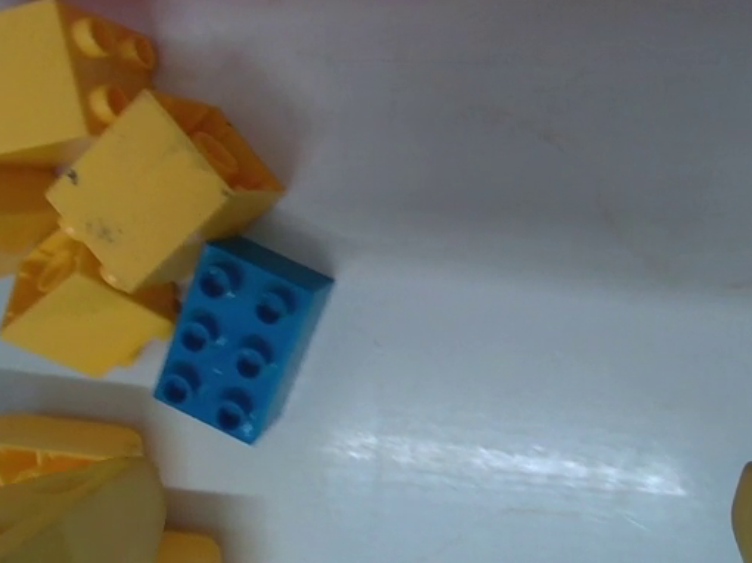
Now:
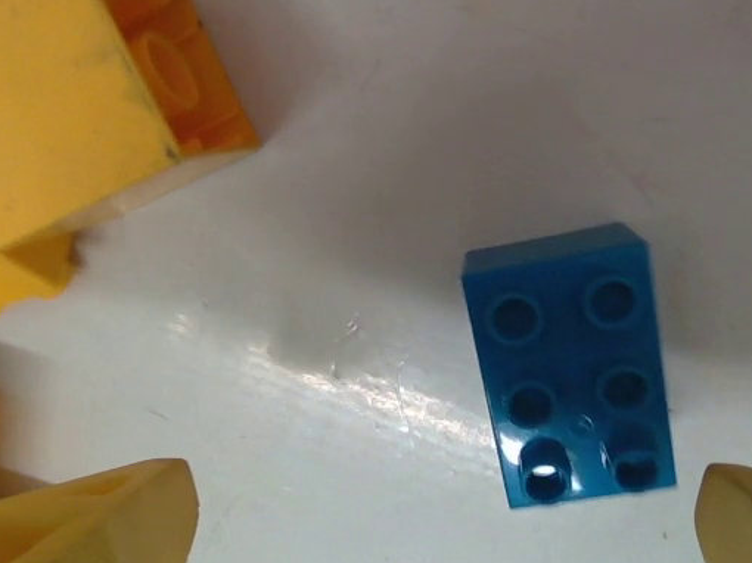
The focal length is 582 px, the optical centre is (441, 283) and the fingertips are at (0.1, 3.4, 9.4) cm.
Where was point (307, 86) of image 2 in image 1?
[306, 142]
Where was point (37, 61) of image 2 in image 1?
[139, 162]
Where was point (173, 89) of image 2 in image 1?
[221, 161]
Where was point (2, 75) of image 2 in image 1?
[120, 177]
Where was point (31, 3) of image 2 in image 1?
[130, 130]
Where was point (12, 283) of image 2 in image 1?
[143, 326]
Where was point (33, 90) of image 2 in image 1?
[139, 181]
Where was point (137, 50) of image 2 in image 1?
[195, 141]
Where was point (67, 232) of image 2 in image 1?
[170, 280]
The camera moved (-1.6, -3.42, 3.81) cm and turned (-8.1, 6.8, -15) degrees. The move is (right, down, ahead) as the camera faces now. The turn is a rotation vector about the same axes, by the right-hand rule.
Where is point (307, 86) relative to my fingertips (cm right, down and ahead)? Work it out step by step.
Match in image 1: (306, 142)
Lens distortion: small
With the camera's turn undone = (306, 142) rotated by (8.1, -6.8, 15) degrees = (279, 3)
Disparity in y = 3 - 86 = -83 px
Pixels from centre = 3 - 283 = -280 px
Depth = (focal length × move down - pixels from centre × move ahead) / disparity = (582 × (-3.42) - (-280) × 3.81) / (-83) = (-1990.44 - (-1066.8)) / (-83) = -923.64 / (-83) = 11.1 cm
Right of the camera = (x - centre x) × depth / focal length = (307 - 441) × 11.1 / 582 = -2.6 cm
Down from the camera = (y - centre y) × depth / focal length = (86 - 283) × 11.1 / 582 = -3.8 cm
From the fingertips = (right, down, depth) - fingertips = (-2.6, -3.8, 11.1) - (0.1, 3.4, 9.4) = (-2.7, -7.2, 1.7) cm
Would the fingertips close on that exact spot? no
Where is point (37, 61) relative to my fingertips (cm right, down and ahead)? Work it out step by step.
Match in image 1: (139, 162)
Lens distortion: small
With the camera's turn undone = (139, 162) rotated by (8.1, -6.8, 15) degrees = (86, -33)
Disparity in y = -33 - 61 = -94 px
Pixels from centre = -33 - 283 = -316 px
Depth = (focal length × move down - pixels from centre × move ahead) / disparity = (582 × (-3.42) - (-316) × 3.81) / (-94) = (-1990.44 - (-1203.96)) / (-94) = -786.48 / (-94) = 8.4 cm
Right of the camera = (x - centre x) × depth / focal length = (37 - 441) × 8.4 / 582 = -5.8 cm
Down from the camera = (y - centre y) × depth / focal length = (61 - 283) × 8.4 / 582 = -3.2 cm
From the fingertips = (right, down, depth) - fingertips = (-5.8, -3.2, 8.4) - (0.1, 3.4, 9.4) = (-5.9, -6.6, -1.0) cm
Would the fingertips close on that exact spot? no
